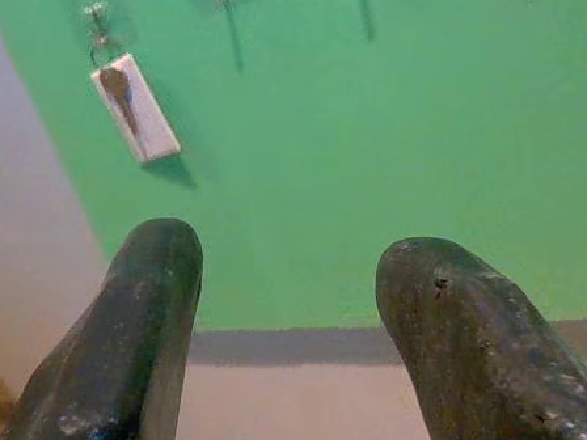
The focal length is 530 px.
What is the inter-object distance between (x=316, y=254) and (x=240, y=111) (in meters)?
0.136

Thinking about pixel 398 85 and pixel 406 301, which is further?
pixel 398 85

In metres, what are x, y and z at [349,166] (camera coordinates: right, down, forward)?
(0.041, -0.040, 0.406)

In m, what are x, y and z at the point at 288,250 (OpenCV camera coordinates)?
(-0.006, 0.026, 0.455)

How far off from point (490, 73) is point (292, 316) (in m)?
0.265

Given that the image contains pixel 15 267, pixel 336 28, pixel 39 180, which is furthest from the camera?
pixel 15 267

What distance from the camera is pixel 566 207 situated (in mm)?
389

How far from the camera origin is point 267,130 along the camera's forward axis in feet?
1.325

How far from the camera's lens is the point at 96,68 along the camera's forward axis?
409 millimetres

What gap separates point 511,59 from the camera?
0.347 meters

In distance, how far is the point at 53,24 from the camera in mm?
398

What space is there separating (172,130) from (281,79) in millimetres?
98

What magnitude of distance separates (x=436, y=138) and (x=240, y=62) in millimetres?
151

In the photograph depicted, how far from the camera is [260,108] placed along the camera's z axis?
0.396m

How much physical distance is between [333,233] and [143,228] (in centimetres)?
34.6

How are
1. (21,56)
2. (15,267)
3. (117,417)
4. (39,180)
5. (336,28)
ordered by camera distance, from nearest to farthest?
(117,417) < (336,28) < (21,56) < (39,180) < (15,267)

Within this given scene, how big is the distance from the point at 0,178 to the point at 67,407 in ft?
1.753

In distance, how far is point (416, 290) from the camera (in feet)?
0.298

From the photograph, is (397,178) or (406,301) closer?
(406,301)

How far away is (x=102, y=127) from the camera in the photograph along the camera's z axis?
1.426ft

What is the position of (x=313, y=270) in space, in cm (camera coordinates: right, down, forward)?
(1.6, 4.4, 46.0)

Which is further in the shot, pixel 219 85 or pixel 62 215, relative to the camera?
pixel 62 215

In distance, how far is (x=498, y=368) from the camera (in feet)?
0.219
